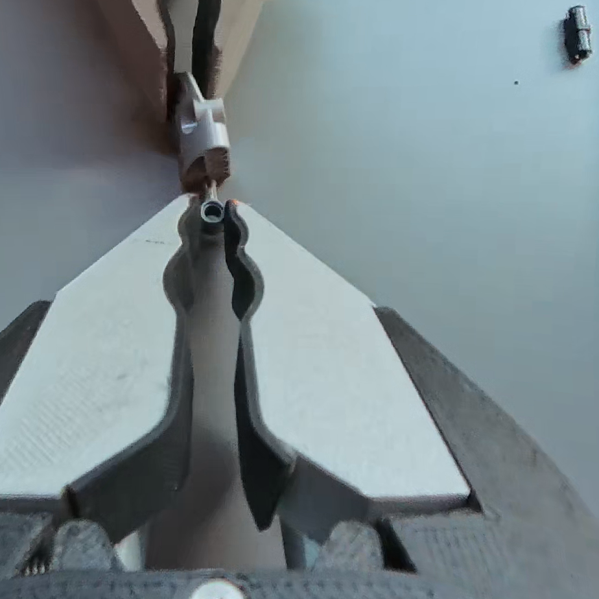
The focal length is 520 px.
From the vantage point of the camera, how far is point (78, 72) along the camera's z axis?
0.16 m

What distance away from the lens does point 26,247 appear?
0.491ft

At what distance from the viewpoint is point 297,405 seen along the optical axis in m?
0.08

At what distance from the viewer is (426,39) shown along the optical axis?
0.17m

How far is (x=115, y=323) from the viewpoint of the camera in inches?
3.45

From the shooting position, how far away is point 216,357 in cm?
14.8

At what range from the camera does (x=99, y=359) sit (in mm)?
80

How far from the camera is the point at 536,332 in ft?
0.51
